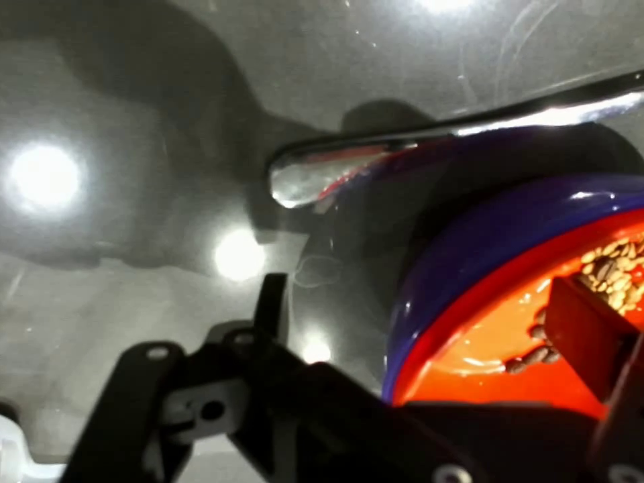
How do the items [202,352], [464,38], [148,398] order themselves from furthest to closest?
[464,38] → [202,352] → [148,398]

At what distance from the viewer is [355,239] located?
17.6cm

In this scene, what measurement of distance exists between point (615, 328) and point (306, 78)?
0.348 ft

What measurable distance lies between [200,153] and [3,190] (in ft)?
0.19

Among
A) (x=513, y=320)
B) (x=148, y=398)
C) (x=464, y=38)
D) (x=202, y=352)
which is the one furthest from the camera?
(x=513, y=320)

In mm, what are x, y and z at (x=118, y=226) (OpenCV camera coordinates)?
(-64, -5, 156)

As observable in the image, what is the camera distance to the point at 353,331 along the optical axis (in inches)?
8.08

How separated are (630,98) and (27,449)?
0.861 ft

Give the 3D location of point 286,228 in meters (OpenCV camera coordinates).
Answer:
(-0.012, -0.004, 0.167)

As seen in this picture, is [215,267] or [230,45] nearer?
[230,45]

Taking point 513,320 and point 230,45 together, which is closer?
point 230,45

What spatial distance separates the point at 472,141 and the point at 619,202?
4.8 cm

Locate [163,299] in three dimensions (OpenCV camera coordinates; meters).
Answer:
(-0.057, 0.021, 0.178)

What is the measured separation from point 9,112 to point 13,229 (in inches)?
1.50

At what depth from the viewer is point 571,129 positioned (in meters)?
0.16

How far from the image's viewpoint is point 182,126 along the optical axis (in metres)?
0.14

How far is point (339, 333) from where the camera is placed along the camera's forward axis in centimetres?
20.5

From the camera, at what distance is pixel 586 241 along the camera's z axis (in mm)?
122

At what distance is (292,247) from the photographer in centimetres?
17.3

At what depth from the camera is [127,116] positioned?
13.5 cm

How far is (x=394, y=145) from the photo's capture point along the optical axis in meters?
0.15

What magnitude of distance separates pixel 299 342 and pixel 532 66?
0.13 m
